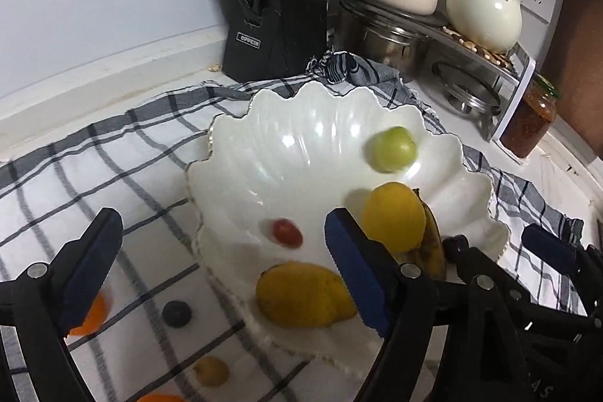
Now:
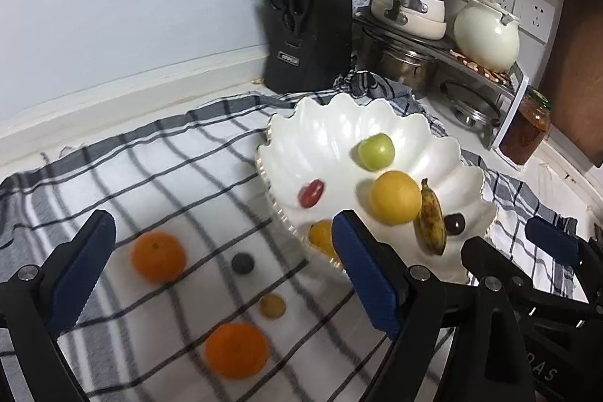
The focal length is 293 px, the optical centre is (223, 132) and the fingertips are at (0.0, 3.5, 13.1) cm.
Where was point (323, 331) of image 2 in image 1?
[279, 398]
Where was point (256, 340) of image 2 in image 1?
out of view
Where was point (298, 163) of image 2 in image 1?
[253, 175]
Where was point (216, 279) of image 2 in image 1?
[144, 331]
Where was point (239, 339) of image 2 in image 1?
out of view
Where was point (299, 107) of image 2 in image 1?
[254, 103]
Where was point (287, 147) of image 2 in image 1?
[237, 156]
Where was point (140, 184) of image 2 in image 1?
[65, 206]
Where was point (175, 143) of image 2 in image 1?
[108, 153]
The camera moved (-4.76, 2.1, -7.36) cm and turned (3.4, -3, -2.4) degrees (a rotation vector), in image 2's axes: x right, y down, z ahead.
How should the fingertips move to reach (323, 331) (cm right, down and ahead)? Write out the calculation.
Same point in image 1: (279, 398)
Lens distortion: too large to triangulate
Estimated depth ≈ 19.5 cm
Right of the camera ≈ 8.4 cm
Down from the camera ≈ 16.8 cm
From the fingertips = (right, down, depth) - fingertips = (8.4, 16.8, 19.5) - (0.0, 3.5, 13.1) = (8.4, 13.3, 6.4) cm
Between the fingers? no
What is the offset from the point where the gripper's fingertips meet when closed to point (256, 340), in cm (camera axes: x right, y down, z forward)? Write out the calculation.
Same point in image 1: out of view, so can't triangulate
Estimated depth ≈ 16.9 cm
Right of the camera ≈ 2.3 cm
Down from the camera ≈ 14.7 cm
From the fingertips = (right, down, depth) - fingertips = (2.3, 14.7, 16.9) - (0.0, 3.5, 13.1) = (2.3, 11.2, 3.8) cm
Between the fingers? no
